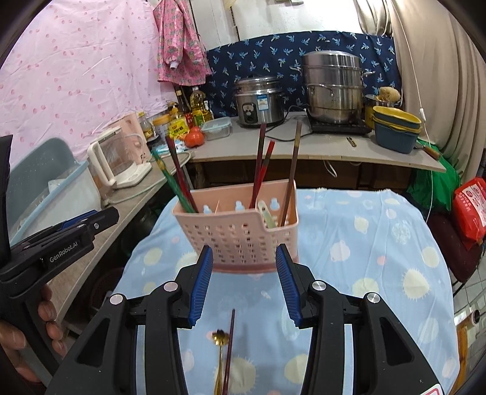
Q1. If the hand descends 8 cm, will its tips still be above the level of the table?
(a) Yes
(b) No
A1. a

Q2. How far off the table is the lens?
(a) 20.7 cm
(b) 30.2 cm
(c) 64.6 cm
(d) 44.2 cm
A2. b

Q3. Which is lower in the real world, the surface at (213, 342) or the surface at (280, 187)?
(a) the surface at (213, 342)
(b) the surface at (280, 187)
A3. a

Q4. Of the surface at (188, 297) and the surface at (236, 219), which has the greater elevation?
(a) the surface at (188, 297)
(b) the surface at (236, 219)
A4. a

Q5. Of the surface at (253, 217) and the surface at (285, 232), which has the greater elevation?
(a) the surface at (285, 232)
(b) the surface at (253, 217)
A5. b

